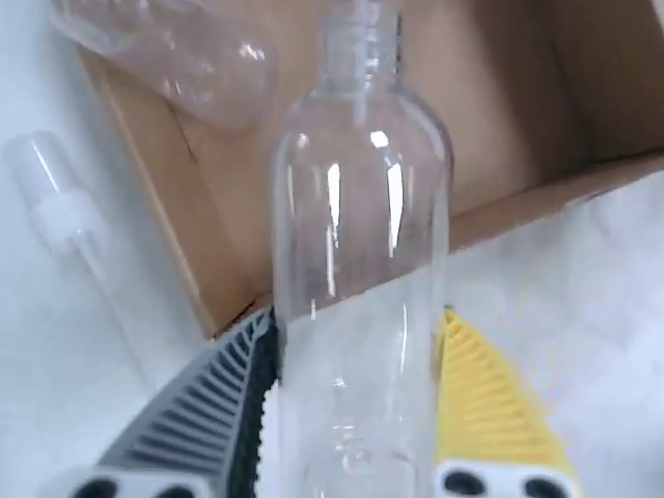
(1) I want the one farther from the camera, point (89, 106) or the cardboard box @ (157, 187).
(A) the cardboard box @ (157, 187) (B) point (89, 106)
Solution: (B)
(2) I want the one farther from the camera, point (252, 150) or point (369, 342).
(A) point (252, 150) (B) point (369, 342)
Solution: (A)
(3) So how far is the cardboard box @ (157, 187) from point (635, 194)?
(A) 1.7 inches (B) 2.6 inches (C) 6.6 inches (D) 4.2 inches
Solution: (C)
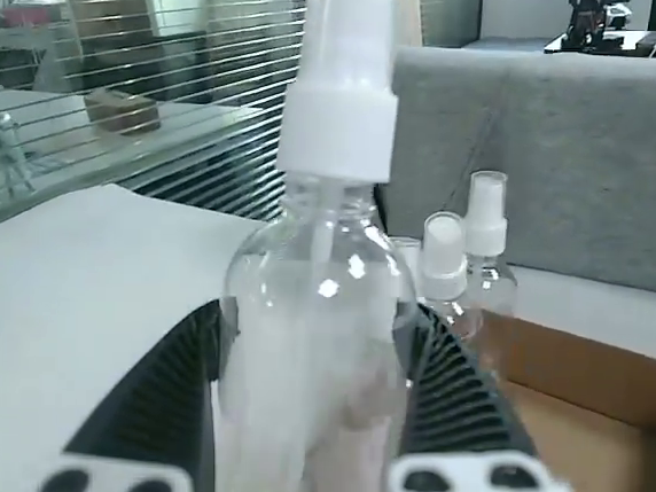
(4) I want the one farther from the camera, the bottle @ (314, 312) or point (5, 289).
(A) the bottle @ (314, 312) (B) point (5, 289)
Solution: (B)
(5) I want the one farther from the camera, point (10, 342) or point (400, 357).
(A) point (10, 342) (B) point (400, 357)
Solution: (A)
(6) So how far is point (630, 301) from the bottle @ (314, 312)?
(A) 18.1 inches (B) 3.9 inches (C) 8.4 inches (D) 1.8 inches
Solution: (A)
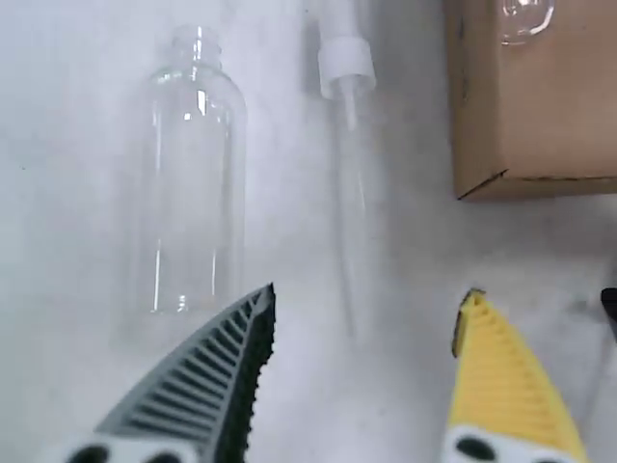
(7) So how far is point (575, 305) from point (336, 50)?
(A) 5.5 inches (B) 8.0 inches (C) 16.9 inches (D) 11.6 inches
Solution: (A)
